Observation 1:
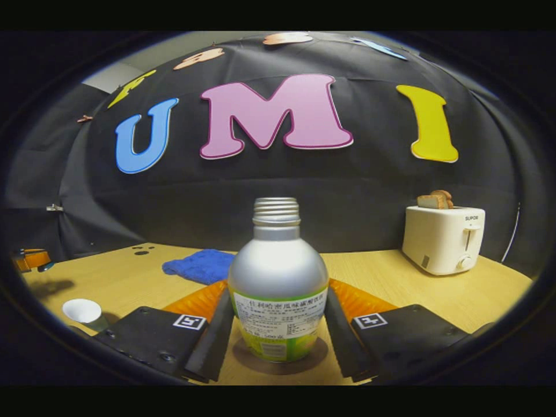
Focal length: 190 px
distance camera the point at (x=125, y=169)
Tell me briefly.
I'd say 45.1 cm.
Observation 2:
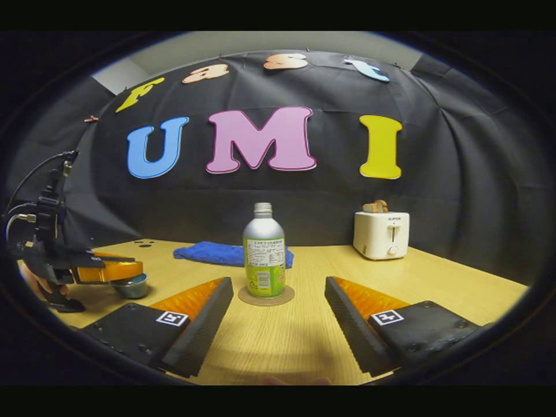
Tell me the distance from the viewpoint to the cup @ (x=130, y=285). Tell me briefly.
Around 20.1 cm.
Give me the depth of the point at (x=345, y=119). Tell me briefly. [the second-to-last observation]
About 37.0 cm.
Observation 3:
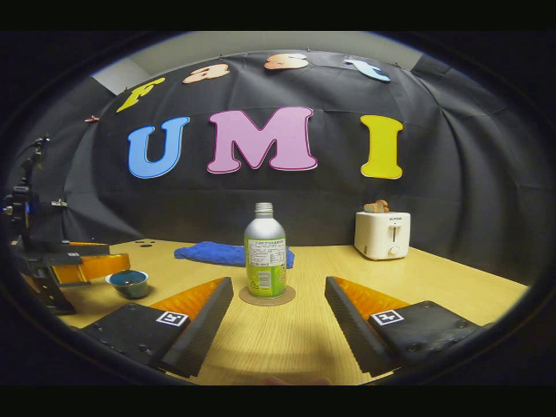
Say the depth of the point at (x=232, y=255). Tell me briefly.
About 49.6 cm from the camera.
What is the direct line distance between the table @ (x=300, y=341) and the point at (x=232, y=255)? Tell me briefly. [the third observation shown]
It's about 36.3 cm.
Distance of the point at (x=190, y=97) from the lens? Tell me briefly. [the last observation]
57.0 cm or so.
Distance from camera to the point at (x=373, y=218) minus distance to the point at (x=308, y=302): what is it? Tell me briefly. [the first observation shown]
It's 33.2 cm deeper.
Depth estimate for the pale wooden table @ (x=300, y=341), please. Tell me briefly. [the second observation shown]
Approximately 17.0 cm.
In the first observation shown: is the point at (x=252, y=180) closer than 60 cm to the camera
Yes
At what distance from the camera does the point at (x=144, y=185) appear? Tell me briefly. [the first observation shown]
The point at (x=144, y=185) sits about 47.9 cm away.
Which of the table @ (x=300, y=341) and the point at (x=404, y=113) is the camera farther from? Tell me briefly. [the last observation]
The point at (x=404, y=113) is further.
